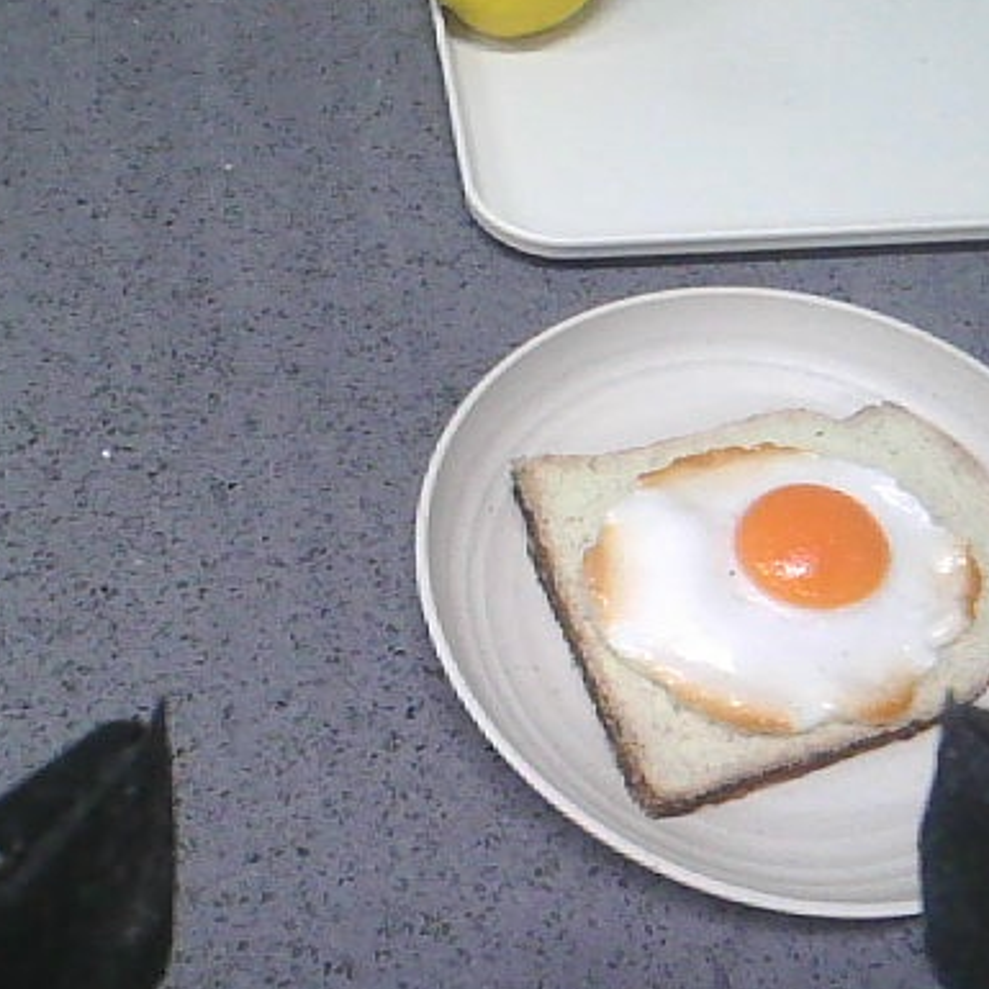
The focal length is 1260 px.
Input: need width of the fried egg at pixel (x=774, y=581)
[cm]
Output: 9.0
Input: which of the plate at pixel (x=653, y=366) and the fried egg at pixel (x=774, y=581) does the camera see from farther away
Output: plate
